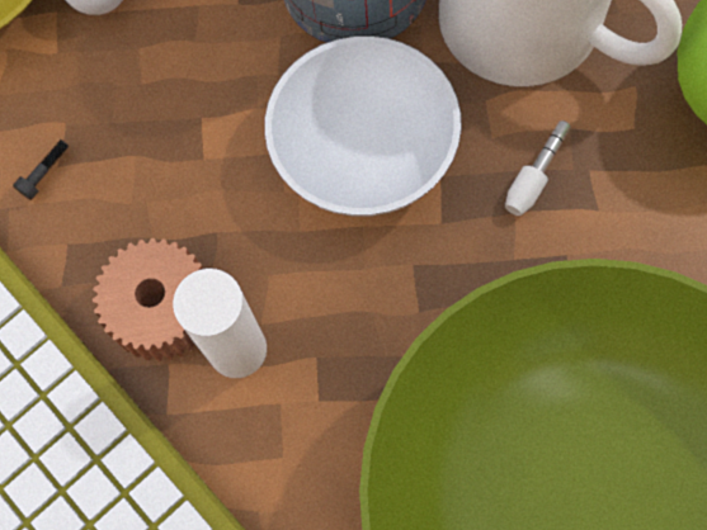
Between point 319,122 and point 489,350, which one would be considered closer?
point 489,350

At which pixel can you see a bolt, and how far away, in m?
[39,171], 0.502 m

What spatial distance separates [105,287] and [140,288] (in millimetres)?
15

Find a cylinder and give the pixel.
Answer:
(220, 322)

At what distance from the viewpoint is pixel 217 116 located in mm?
516

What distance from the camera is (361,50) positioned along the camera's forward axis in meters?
0.499

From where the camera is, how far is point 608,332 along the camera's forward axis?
1.486 ft

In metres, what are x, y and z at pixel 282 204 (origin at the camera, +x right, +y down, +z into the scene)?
(-0.034, -0.028, 0.500)

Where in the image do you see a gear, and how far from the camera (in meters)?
(135,293), 0.466 meters

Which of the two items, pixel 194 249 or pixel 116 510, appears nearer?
pixel 116 510

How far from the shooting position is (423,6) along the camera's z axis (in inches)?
20.86

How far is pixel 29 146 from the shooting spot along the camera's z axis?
1.691 ft

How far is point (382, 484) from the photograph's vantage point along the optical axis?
1.373ft

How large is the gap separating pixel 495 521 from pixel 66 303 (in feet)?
0.711

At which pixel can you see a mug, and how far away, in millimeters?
(545, 13), 451 millimeters

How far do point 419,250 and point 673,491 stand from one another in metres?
0.152

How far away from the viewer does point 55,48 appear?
1.744ft

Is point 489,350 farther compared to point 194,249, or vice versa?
point 194,249

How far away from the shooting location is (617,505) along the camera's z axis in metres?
0.448

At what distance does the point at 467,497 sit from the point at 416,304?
0.089 metres

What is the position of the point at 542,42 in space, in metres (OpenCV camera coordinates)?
(0.085, -0.100, 0.475)
